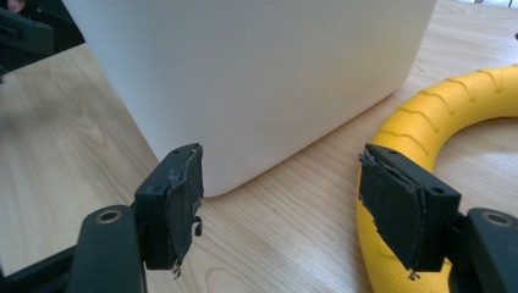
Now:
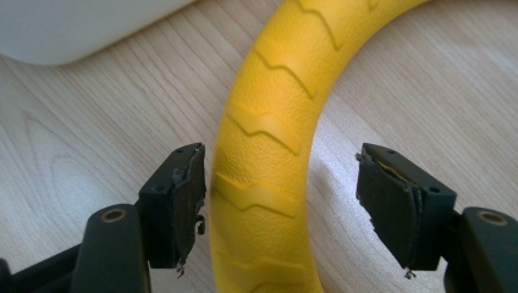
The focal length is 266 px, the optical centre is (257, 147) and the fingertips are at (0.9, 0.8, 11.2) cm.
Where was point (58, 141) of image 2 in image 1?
[211, 256]
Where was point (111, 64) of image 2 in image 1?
[248, 195]
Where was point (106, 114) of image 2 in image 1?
[249, 230]
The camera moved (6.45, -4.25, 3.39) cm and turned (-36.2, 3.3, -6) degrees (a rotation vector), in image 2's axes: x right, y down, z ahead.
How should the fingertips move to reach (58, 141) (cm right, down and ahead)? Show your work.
Same point in image 1: (211, 256)
Lens distortion: small
Without the rotation = (211, 256) rotated by (36.2, -3.3, 6) degrees = (195, 75)
Disparity in x = 195 - 58 = 137 px
Pixels from centre = 195 - 257 = -62 px
Depth = (focal length * move right - pixels from centre * move ahead) / disparity = (266 * 6.45 - (-62) * 3.39) / 137 = (1715.7 - (-210.18)) / 137 = 1925.88 / 137 = 14.1 cm
Right of the camera ~ -10.7 cm
Down from the camera ~ -0.3 cm
Offset = (right, down, depth) - fingertips = (-10.7, -0.3, 14.1) - (0.9, 0.8, 11.2) = (-11.6, -1.1, 2.9) cm
Is that point where the fingertips would close? no
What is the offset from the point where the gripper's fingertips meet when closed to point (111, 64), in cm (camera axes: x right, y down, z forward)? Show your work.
Same point in image 1: (248, 195)
Lens distortion: small
Without the rotation = (248, 195) rotated by (36.2, -3.3, 6) degrees = (235, 15)
Disparity in x = 235 - 111 = 124 px
Pixels from centre = 235 - 257 = -22 px
Depth = (focal length * move right - pixels from centre * move ahead) / disparity = (266 * 6.45 - (-22) * 3.39) / 124 = (1715.7 - (-74.58)) / 124 = 1790.28 / 124 = 14.4 cm
Right of the camera = (x - centre x) * depth / focal length = (111 - 257) * 14.4 / 266 = -7.9 cm
Down from the camera = (y - centre y) * depth / focal length = (64 - 147) * 14.4 / 266 = -4.5 cm
Offset = (right, down, depth) - fingertips = (-7.9, -4.5, 14.4) - (0.9, 0.8, 11.2) = (-8.8, -5.3, 3.2) cm
Is that point where the fingertips would close? no
